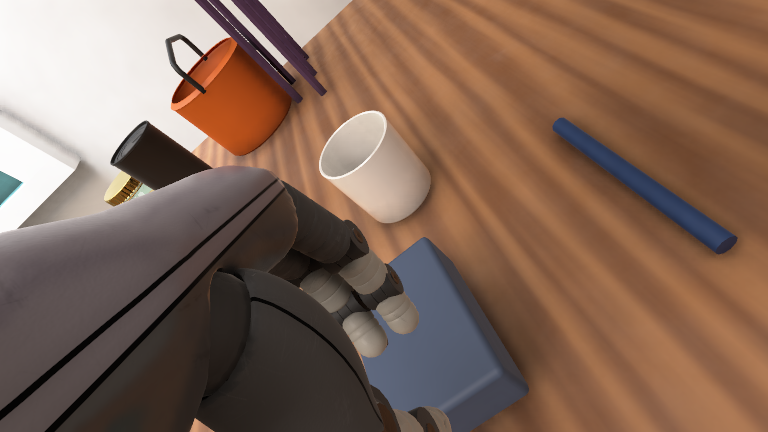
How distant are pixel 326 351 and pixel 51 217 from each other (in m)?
1.800

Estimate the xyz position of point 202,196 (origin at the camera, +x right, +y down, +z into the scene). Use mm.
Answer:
(-37, -4, 88)

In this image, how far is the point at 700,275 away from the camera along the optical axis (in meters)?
0.284

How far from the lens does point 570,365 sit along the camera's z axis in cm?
30.1

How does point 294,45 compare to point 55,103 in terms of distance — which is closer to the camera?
point 294,45

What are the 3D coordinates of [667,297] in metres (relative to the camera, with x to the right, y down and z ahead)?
(0.191, 0.055, 0.289)

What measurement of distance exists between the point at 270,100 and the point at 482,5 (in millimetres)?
412

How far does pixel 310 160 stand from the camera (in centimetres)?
68.5

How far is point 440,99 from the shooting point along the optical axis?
56.5 centimetres

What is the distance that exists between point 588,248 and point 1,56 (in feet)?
5.038

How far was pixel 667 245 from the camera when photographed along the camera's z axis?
0.306m

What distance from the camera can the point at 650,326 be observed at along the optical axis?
0.937 feet

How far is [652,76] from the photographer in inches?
15.33

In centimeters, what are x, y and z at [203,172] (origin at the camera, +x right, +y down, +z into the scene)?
(-4.6, -1.1, 10.9)

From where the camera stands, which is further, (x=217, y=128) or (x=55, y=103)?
(x=55, y=103)

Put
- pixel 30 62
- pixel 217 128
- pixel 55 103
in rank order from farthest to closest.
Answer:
pixel 55 103 > pixel 30 62 > pixel 217 128

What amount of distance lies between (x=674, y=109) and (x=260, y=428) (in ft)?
1.341

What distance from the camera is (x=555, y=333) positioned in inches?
12.56

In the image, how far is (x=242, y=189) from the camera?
101 millimetres

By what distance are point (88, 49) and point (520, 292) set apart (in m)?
1.395

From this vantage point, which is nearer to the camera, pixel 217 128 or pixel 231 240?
pixel 231 240

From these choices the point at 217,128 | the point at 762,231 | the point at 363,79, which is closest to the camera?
the point at 762,231

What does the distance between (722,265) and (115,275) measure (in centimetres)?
34.1
